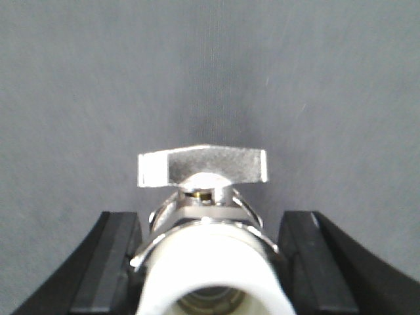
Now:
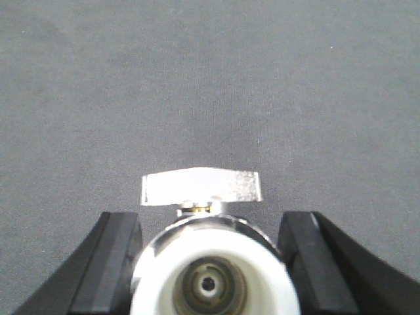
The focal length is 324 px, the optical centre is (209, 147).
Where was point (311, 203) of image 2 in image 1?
[326, 158]
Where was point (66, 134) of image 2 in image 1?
[31, 70]
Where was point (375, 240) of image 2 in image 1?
[396, 201]
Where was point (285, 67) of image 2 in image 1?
out of view
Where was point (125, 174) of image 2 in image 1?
[107, 123]
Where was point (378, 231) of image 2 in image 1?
[401, 190]
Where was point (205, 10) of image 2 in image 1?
out of view
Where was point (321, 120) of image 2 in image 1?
[345, 52]
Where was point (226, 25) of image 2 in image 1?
out of view
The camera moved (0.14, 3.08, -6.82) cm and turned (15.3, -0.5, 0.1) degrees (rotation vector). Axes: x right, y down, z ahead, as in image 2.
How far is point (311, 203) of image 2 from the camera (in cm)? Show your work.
In image 1: (326, 158)
Lens distortion: small
With the camera's turn undone = (326, 158) rotated by (-15.3, 0.5, -0.1) degrees = (335, 248)
Parallax in y = 248 - 203 = 45 px
Pixels from centre = 248 - 147 = 101 px
Depth = (focal length × move down - pixels from centre × move ahead) / parallax = (324 × 3.08 - 101 × (-6.82)) / 45 = (997.92 - (-688.82)) / 45 = 1686.74 / 45 = 37.5 cm
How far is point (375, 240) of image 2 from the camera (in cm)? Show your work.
In image 1: (396, 201)
Lens distortion: small
With the camera's turn undone = (396, 201) rotated by (-15.3, 0.5, -0.1) degrees = (416, 297)
Parallax in y = 297 - 240 = 57 px
Pixels from centre = 297 - 147 = 150 px
Depth = (focal length × move down - pixels from centre × move ahead) / parallax = (324 × 3.08 - 150 × (-6.82)) / 57 = (997.92 - (-1023)) / 57 = 2020.92 / 57 = 35.5 cm
